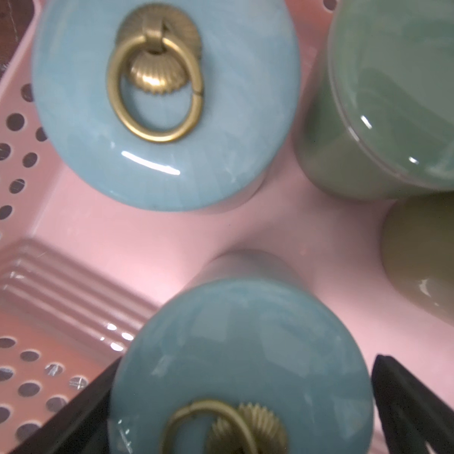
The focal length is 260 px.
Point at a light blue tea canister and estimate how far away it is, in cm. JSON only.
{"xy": [166, 86], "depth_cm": 6.5}
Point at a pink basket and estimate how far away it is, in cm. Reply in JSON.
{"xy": [34, 306], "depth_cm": 15.9}
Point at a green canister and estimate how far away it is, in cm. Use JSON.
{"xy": [443, 92], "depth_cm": 7.1}
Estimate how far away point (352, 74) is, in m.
0.076
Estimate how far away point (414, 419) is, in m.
0.073
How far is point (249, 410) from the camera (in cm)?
6.5
